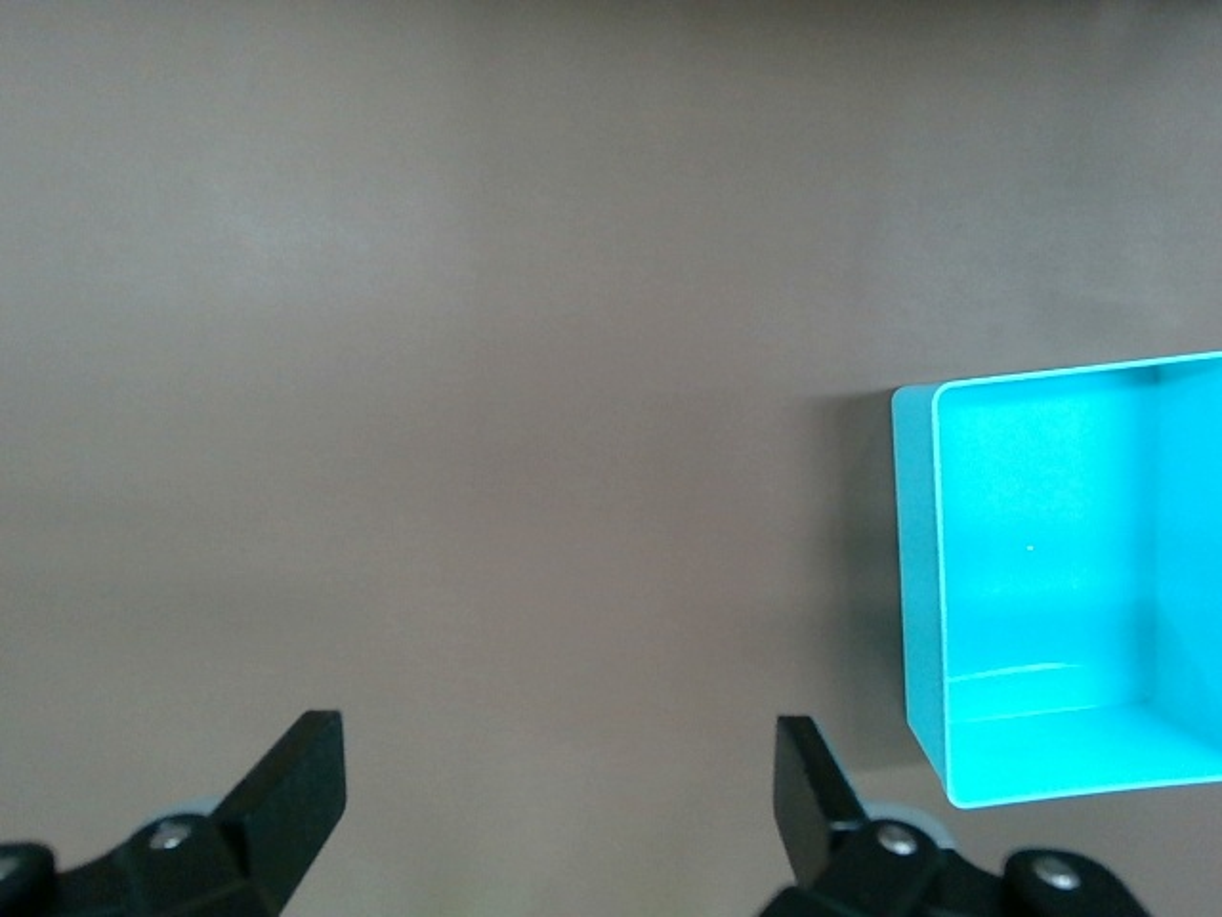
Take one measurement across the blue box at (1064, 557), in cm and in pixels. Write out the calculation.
Actual size ≈ 32.8 cm
Opposite edges: (1056, 372), (1076, 794)
Size in pixels = √((1076 - 1056)² + (794 - 372)²) = 422 px
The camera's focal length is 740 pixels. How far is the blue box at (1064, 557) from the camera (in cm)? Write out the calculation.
Depth = focal length · actual size / size in pixels = 740 · 32.8 / 422 = 57.5 cm
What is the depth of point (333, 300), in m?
0.586
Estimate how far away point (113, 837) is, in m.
0.656
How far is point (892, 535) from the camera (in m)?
0.621
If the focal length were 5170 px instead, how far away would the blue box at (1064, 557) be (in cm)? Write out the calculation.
Depth = focal length · actual size / size in pixels = 5170 · 32.8 / 422 = 401.8 cm
